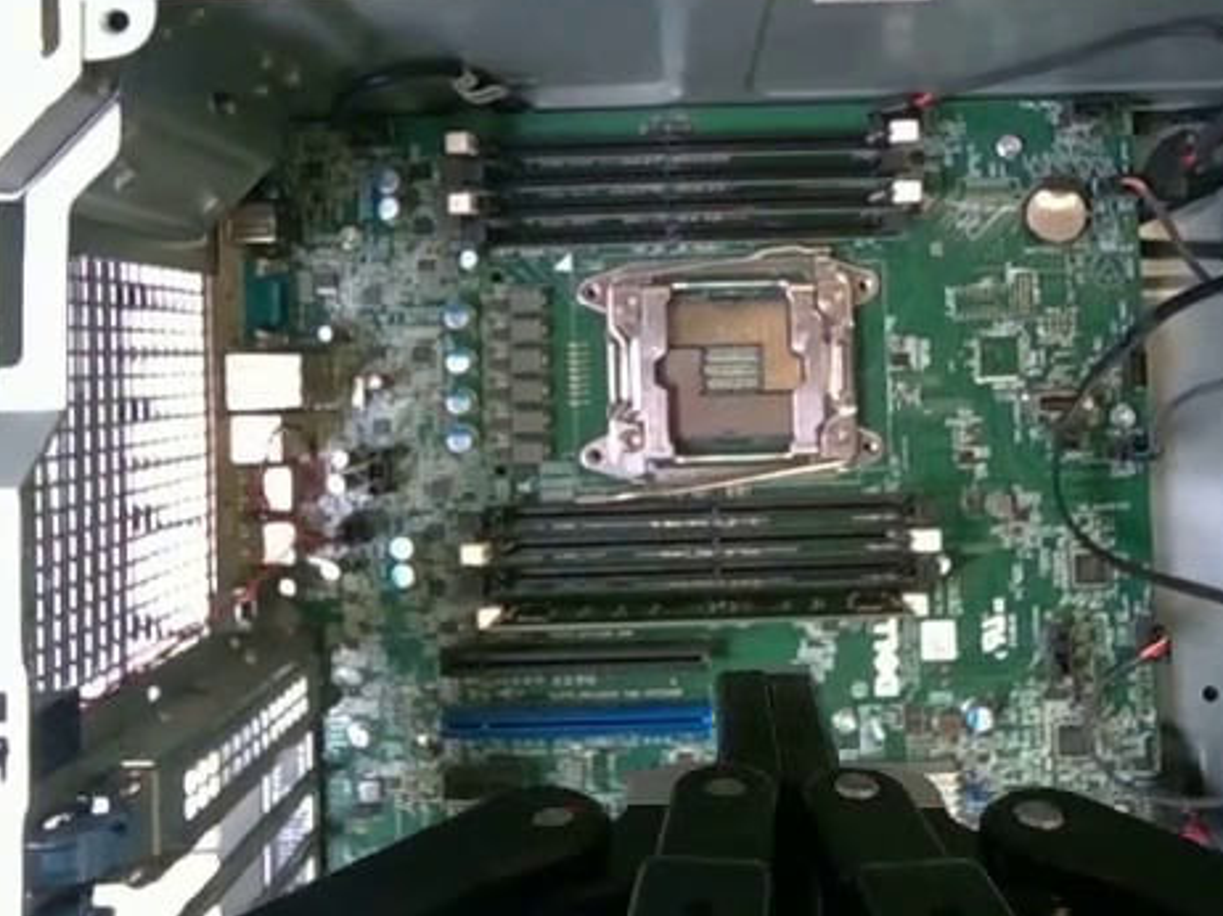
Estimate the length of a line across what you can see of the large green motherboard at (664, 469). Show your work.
Actual span ≈ 24.6 cm
Endpoints: (322, 494), (1048, 442)
Apparent span = √((1048 − 322)² + (494 − 442)²) = 728 px
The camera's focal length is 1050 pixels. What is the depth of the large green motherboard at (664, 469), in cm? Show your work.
Depth = focal length × actual span / apparent span = 1050 × 24.6 / 728 = 35.5 cm
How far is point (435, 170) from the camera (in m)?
0.360
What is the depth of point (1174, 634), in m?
0.364
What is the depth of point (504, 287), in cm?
35.8
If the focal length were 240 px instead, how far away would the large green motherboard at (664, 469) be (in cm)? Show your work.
Depth = focal length × actual span / apparent span = 240 × 24.6 / 728 = 8.1 cm
